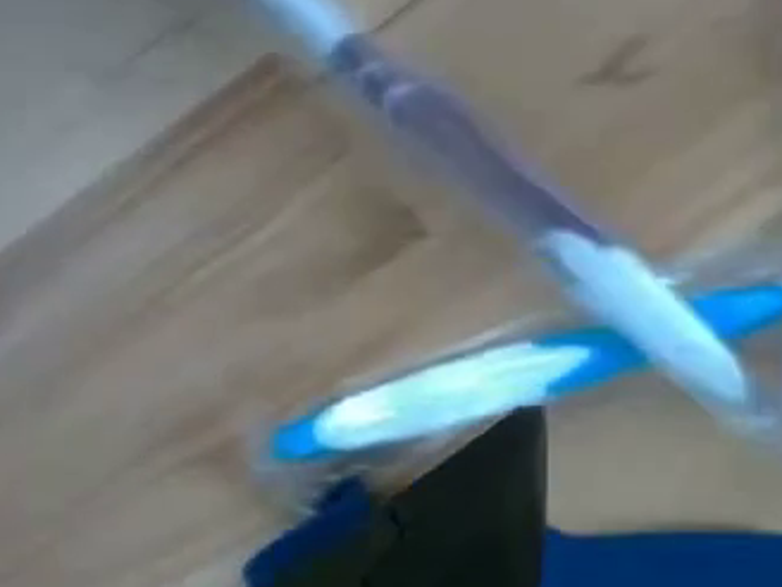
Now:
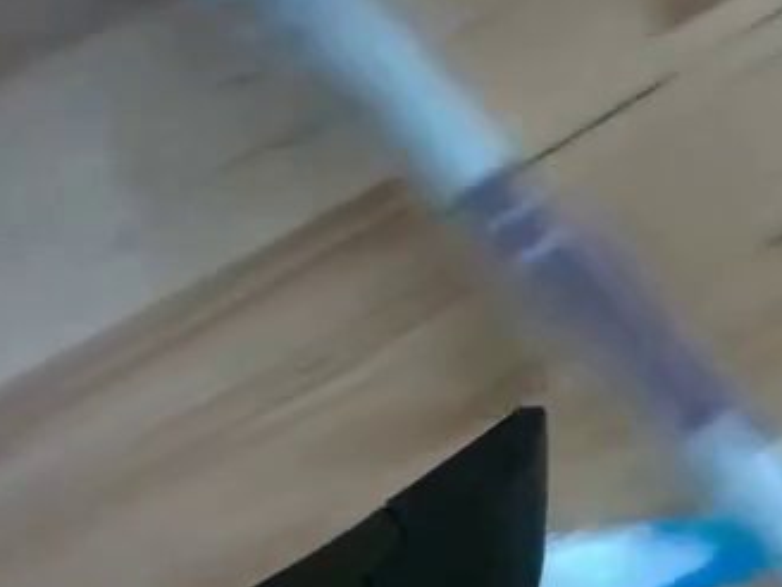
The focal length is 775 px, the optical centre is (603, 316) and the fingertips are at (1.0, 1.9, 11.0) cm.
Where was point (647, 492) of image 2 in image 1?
[528, 308]
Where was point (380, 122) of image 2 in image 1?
[252, 9]
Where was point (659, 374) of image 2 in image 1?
[520, 210]
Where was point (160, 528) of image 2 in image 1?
[130, 381]
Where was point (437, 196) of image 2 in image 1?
[308, 68]
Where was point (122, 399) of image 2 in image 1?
[81, 268]
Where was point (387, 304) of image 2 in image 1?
[286, 164]
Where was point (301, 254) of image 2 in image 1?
[207, 127]
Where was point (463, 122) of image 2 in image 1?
[317, 4]
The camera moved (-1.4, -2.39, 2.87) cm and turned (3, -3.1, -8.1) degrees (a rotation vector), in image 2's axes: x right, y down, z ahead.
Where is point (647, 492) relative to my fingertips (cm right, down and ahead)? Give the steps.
Same point in image 1: (528, 308)
Lens distortion: small
Corrected for the turn = (528, 308) rotated by (-3, 3.1, 8.1) degrees = (569, 341)
Shift in y = 341 - 492 = -151 px
Pixels from centre = 341 - 316 = 25 px
Depth = (focal length × move down - pixels from centre × move ahead) / shift = (775 × (-2.39) - 25 × 2.87) / (-151) = (-1852.25 - 71.75) / (-151) = -1924 / (-151) = 12.7 cm
Right of the camera = (x - centre x) × depth / focal length = (647 - 603) × 12.7 / 775 = 0.7 cm
Down from the camera = (y - centre y) × depth / focal length = (492 - 316) × 12.7 / 775 = 2.9 cm
Offset = (right, down, depth) - fingertips = (0.7, 2.9, 12.7) - (1.0, 1.9, 11.0) = (-0.3, 1.0, 1.7) cm
Would closing now pinch that exact spot? maybe
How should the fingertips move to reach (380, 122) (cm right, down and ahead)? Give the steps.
Same point in image 1: (252, 9)
Lens distortion: small
Corrected for the turn = (252, 9) rotated by (-3, 3.1, 8.1) degrees = (349, 19)
Shift in y = 19 - 122 = -103 px
Pixels from centre = 19 - 316 = -297 px
Depth = (focal length × move down - pixels from centre × move ahead) / shift = (775 × (-2.39) - (-297) × 2.87) / (-103) = (-1852.25 - (-852.39)) / (-103) = -999.86 / (-103) = 9.7 cm
Right of the camera = (x - centre x) × depth / focal length = (380 - 603) × 9.7 / 775 = -2.8 cm
Down from the camera = (y - centre y) × depth / focal length = (122 - 316) × 9.7 / 775 = -2.4 cm
Offset = (right, down, depth) - fingertips = (-2.8, -2.4, 9.7) - (1.0, 1.9, 11.0) = (-3.8, -4.3, -1.3) cm
Would closing now pinch that exact spot? no
